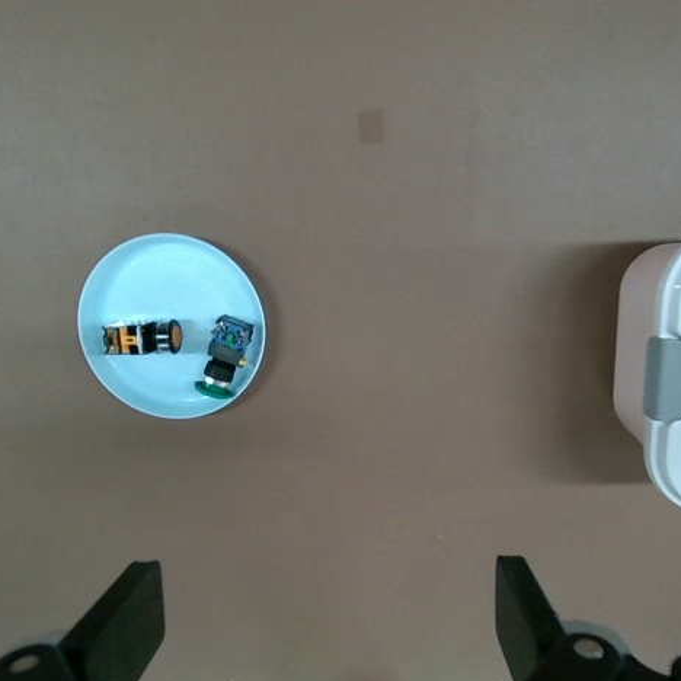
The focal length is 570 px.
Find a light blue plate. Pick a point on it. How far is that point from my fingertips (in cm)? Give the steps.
Where the fingertips would meet: pixel (333, 568), depth ≈ 16.4 cm
Light blue plate: pixel (162, 275), depth ≈ 55.8 cm
Ahead = object depth - fingertip depth = 55.8 - 16.4 = 39.4 cm
Right of the fingertips ≈ -19.4 cm
Down from the fingertips ≈ -14.2 cm
Total distance = sqrt(ahead^2 + right^2 + down^2) = sqrt(39.4^2 + (-19.4)^2 + (-14.2)^2) = 46.2 cm
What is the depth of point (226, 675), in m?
0.658
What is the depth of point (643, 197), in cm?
54.2
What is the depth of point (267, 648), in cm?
65.0
